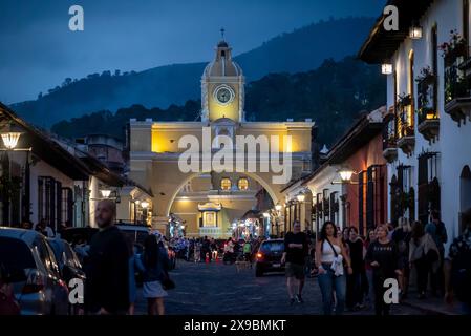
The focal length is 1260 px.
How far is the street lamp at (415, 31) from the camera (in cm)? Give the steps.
Edge pixels: (415, 24), (415, 39)
Actual size ~ 34.7 cm
Size in pixels = 39 - 24 = 15 px
Distance from the camera = focal length * actual size / size in pixels = 1260 * 34.7 / 15 = 2914.8 cm
